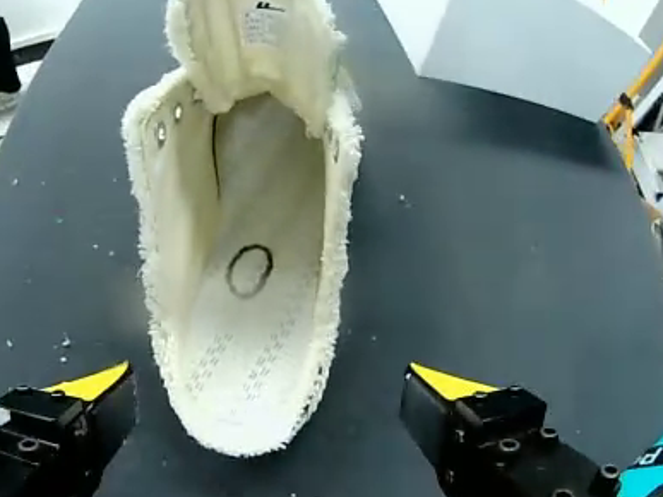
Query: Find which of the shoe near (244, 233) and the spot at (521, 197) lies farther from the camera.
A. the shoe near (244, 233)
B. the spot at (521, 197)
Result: B
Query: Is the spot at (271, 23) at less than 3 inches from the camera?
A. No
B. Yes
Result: A
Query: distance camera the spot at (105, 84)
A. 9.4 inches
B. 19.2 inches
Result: A
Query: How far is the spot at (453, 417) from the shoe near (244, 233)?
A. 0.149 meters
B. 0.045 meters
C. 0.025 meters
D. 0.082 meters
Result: A
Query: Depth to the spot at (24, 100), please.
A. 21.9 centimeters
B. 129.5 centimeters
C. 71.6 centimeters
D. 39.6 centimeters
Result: A
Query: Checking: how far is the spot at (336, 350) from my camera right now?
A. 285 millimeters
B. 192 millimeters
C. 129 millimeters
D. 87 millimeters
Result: B
